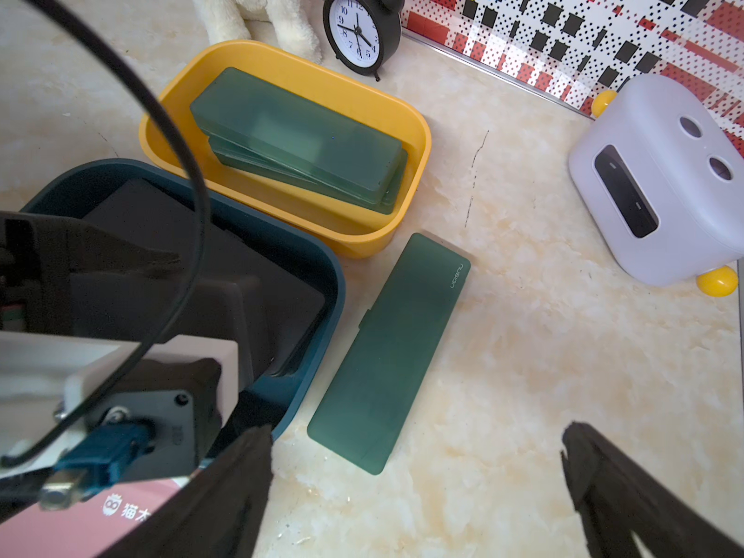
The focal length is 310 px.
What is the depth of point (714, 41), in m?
0.38
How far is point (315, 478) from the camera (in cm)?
25.8
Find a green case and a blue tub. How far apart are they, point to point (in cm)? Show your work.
Green case: at (357, 421), depth: about 25.7 cm
Blue tub: at (78, 190), depth: about 25.9 cm
Difference across the image: about 29.2 cm
Depth difference = 25.9 - 25.7 = 0.2 cm
Distance = sqrt(difference across the image^2 + depth difference^2) = sqrt(29.2^2 + 0.2^2) = 29.2 cm
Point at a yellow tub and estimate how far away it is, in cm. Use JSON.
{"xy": [302, 206], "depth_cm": 34.2}
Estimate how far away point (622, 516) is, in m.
0.07
